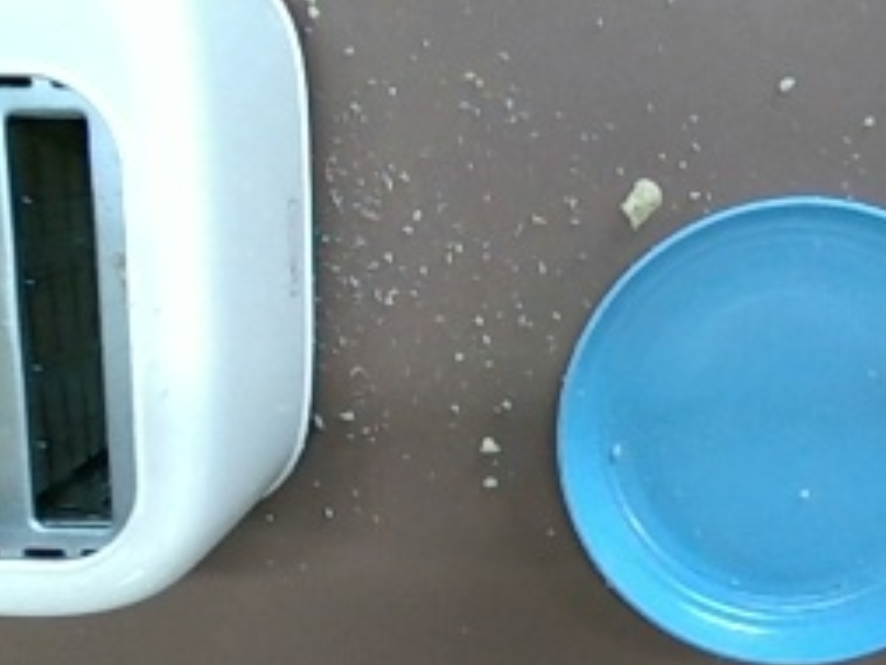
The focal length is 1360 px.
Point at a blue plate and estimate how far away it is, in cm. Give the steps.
Location: (796, 393)
Endpoints: (798, 201), (798, 663)
Size in pixels = 663 - 201 = 462 px
Actual size ≈ 19.4 cm
Depth = focal length × actual size / size in pixels = 1360 × 19.4 / 462 = 57.1 cm
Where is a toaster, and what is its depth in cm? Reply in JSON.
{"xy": [106, 68], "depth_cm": 39.5}
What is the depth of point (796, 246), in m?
0.549
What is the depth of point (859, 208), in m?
0.530
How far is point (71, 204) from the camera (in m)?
0.446
